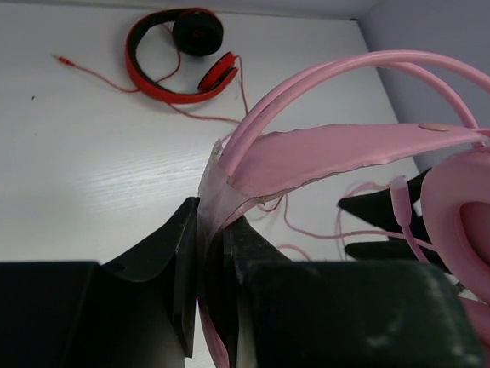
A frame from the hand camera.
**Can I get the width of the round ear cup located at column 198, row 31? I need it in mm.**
About 88 mm

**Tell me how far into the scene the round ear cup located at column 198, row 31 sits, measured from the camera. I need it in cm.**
About 57.7 cm

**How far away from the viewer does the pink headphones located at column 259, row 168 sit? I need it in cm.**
About 12.4 cm

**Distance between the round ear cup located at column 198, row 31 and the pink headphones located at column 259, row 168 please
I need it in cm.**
About 51.5 cm

